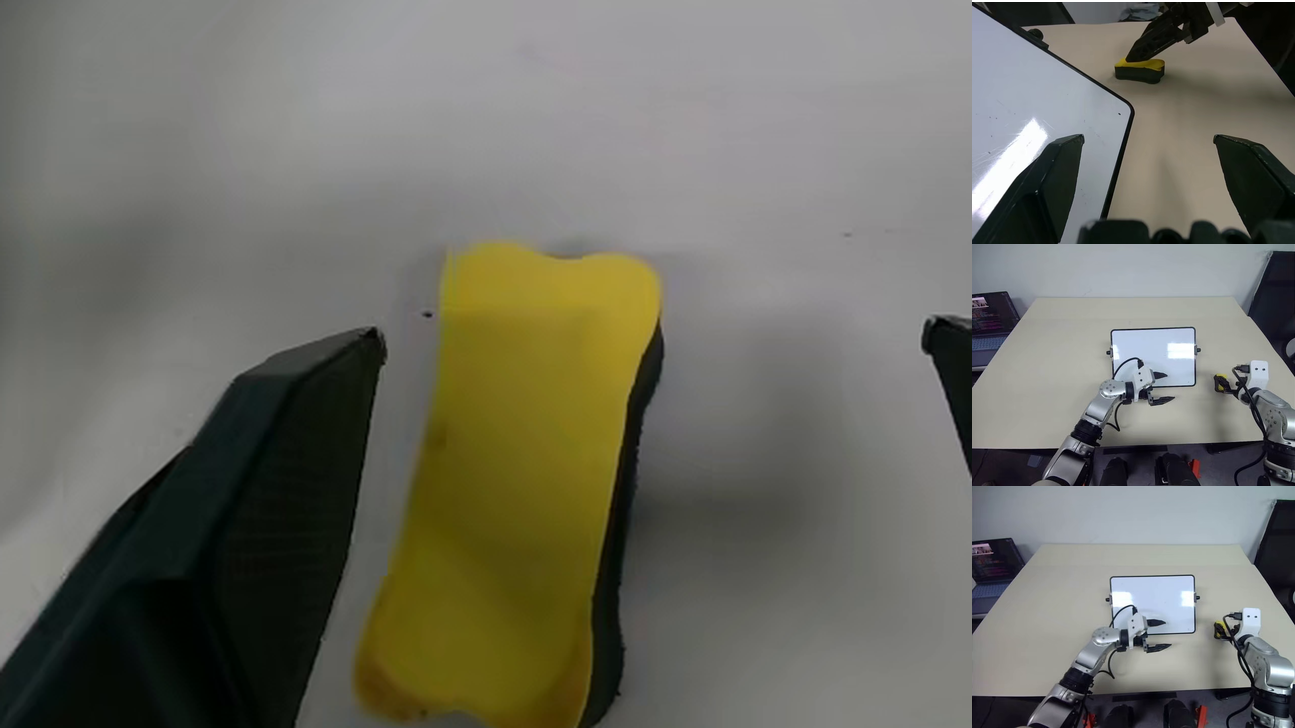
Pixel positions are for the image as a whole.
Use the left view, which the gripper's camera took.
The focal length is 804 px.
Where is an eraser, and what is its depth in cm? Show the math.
Position in the image: (517, 485)
Endpoints: (472, 717), (533, 250)
Apparent size = √((533 - 472)² + (717 - 250)²) = 471 px
Real size ≈ 6.3 cm
Depth = focal length × real size / apparent size = 804 × 6.3 / 471 = 10.8 cm
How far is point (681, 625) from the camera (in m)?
0.11
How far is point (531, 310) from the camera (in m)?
0.12
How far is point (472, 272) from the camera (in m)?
0.12
